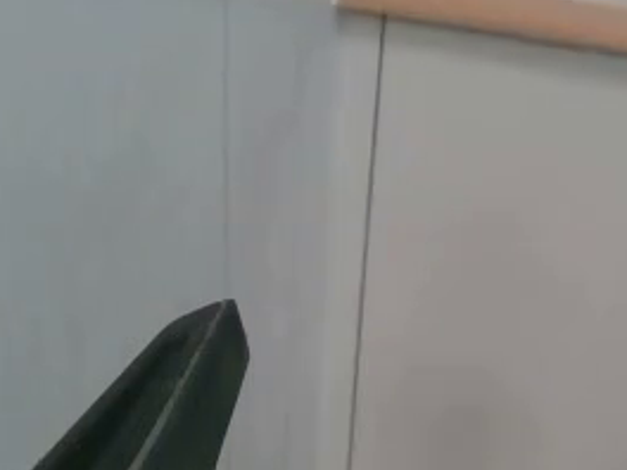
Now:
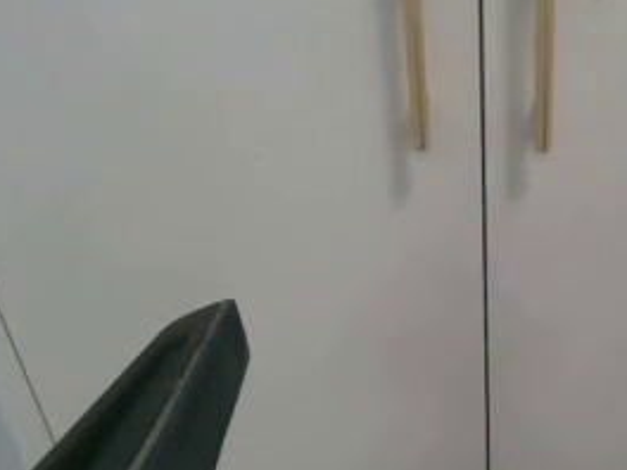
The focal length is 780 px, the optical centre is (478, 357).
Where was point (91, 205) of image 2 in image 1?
[473, 320]
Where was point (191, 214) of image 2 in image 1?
[550, 342]
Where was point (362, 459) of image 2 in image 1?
out of view
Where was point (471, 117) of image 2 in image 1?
out of view
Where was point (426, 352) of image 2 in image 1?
out of view
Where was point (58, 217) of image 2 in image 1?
[442, 323]
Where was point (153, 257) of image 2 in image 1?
[504, 368]
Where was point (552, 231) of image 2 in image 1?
out of view
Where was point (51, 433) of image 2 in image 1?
out of view
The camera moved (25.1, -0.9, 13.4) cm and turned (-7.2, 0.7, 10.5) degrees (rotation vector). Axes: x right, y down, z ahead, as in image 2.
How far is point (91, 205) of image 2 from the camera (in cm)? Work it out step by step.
Match in image 1: (473, 320)
Lens distortion: small
With the camera's turn undone = (473, 320) rotated by (7.2, -0.7, -10.5) degrees = (448, 224)
Shift in x = 448 - 91 = 357 px
Pixels from centre = 448 - 478 = -30 px
Depth = (focal length · move right - pixels from centre · move ahead) / shift = (780 · 25.1 - (-30) · 13.4) / 357 = (19578 - (-402)) / 357 = 19980 / 357 = 56.0 cm
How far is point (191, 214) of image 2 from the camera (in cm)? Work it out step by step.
Match in image 1: (550, 342)
Lens distortion: small
With the camera's turn undone = (550, 342) rotated by (7.2, -0.7, -10.5) degrees = (528, 232)
Shift in x = 528 - 191 = 337 px
Pixels from centre = 528 - 478 = 50 px
Depth = (focal length · move right - pixels from centre · move ahead) / shift = (780 · 25.1 - 50 · 13.4) / 337 = (19578 - 670) / 337 = 18908 / 337 = 56.1 cm
